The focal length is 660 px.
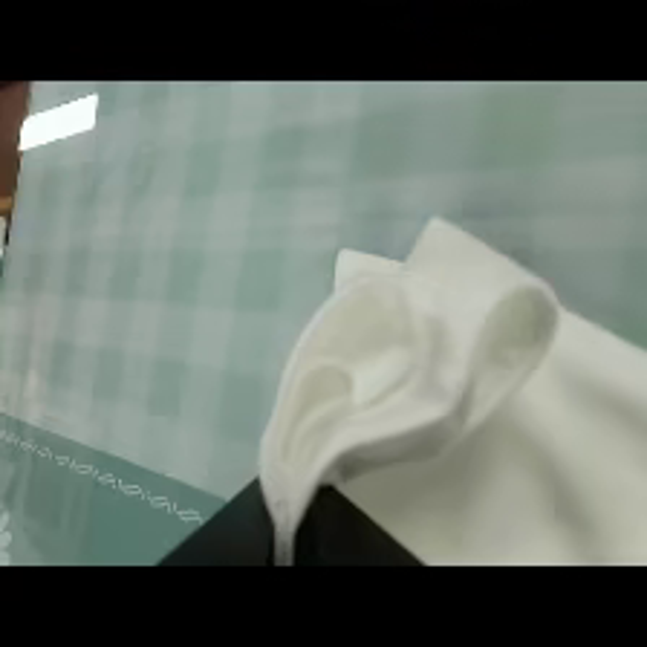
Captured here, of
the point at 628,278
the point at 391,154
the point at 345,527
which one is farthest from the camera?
the point at 391,154

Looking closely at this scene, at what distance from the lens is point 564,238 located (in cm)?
29.2

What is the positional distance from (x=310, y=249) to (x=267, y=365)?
76 mm

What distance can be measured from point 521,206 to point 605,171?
0.037 meters

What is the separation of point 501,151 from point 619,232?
2.87 inches

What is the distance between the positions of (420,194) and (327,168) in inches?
2.90

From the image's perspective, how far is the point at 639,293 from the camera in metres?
0.269

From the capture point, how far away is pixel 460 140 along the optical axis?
0.337 metres

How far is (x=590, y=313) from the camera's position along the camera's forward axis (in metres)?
0.280

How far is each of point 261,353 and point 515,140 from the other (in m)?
0.190

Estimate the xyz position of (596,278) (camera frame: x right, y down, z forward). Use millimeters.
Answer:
(134, -35, 281)

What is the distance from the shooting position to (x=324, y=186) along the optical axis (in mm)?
400

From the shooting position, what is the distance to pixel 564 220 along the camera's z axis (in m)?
0.294

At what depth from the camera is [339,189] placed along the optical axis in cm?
39.2

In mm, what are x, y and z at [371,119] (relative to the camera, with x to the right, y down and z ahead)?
(52, -139, 382)

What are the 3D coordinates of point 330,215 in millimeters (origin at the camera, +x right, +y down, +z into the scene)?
(30, -86, 394)

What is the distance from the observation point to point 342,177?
0.391 meters

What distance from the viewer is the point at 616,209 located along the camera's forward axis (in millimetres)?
280

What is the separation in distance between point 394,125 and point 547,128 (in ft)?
0.296

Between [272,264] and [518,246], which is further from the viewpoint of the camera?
[272,264]

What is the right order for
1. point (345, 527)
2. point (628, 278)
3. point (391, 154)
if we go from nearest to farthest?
point (345, 527)
point (628, 278)
point (391, 154)

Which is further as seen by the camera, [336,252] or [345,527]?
[336,252]
